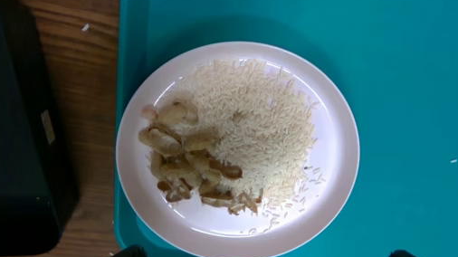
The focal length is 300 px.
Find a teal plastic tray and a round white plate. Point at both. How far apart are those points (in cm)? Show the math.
Teal plastic tray: at (437, 61), depth ≈ 22.7 cm
Round white plate: at (248, 237), depth ≈ 27.2 cm
Gap in the image plane ≈ 21.2 cm
Depth gap = 27.2 - 22.7 = 4.5 cm
Total distance = √(gap in the image plane² + depth gap²) = √(21.2² + 4.5²) = 21.7 cm
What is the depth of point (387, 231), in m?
0.29
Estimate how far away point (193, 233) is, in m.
0.26
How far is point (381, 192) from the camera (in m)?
0.27
